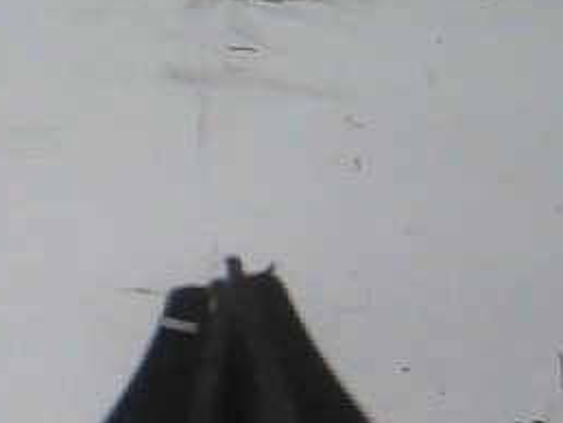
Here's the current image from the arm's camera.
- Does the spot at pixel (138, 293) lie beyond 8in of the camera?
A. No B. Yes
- B
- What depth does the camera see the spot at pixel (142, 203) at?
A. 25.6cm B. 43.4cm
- B
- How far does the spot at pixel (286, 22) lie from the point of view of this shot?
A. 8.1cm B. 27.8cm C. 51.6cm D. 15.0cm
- C
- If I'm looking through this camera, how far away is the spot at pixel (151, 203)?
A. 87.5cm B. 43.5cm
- B
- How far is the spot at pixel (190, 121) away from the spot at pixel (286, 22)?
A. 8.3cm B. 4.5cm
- A
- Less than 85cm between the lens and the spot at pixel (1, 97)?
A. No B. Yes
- B
